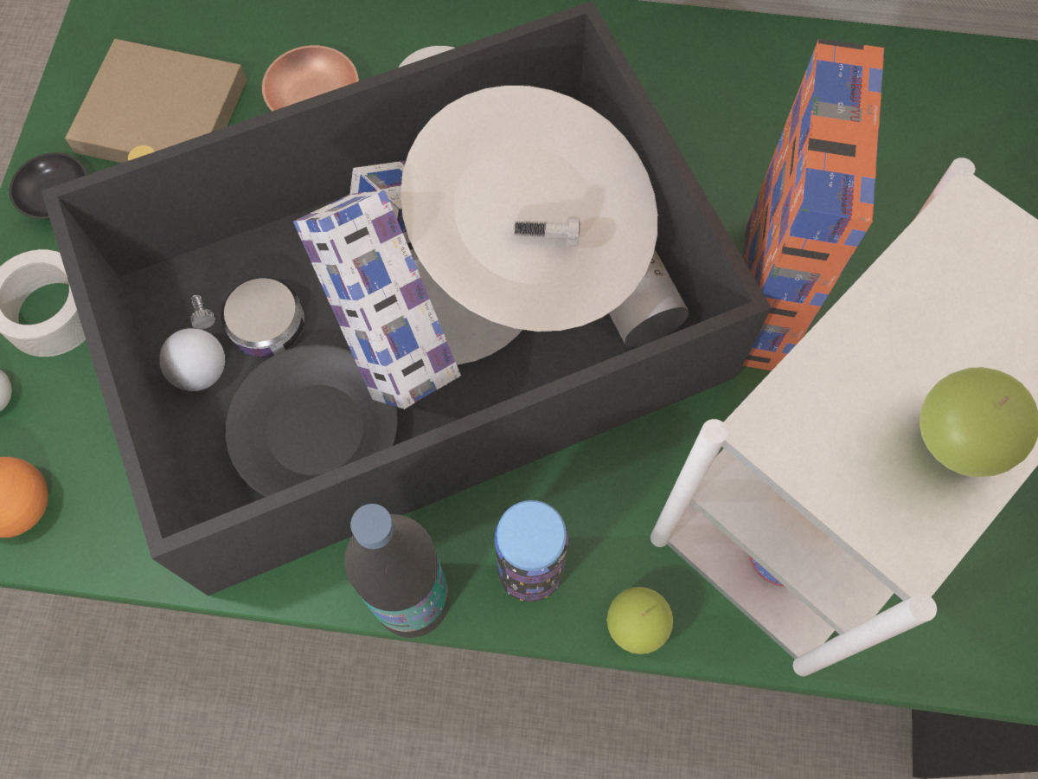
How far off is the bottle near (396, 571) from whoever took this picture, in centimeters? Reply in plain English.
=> Around 82 cm.
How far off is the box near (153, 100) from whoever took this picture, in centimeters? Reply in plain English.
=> Around 122 cm.
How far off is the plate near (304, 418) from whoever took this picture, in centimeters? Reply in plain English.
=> Around 110 cm.
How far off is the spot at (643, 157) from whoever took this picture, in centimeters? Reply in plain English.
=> Around 110 cm.
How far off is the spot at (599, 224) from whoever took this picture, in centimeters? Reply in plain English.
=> Around 107 cm.
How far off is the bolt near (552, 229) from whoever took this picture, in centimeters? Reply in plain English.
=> Around 103 cm.
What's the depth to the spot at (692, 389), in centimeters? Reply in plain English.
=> Its depth is about 109 cm.
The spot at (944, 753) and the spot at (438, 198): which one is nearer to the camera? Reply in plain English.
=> The spot at (438, 198) is closer.
